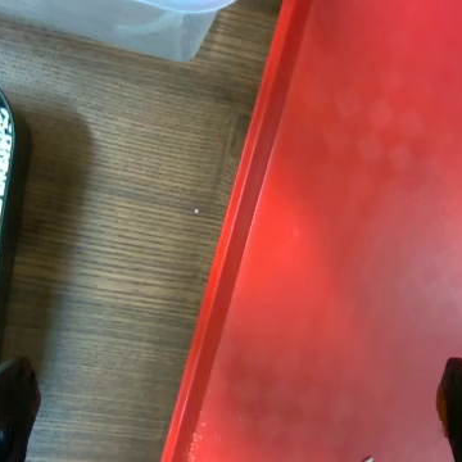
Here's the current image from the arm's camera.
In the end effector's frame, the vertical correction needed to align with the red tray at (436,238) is 1.0 inches down.
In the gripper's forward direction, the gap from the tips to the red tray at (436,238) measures 4.8 inches.
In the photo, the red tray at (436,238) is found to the right of the gripper.
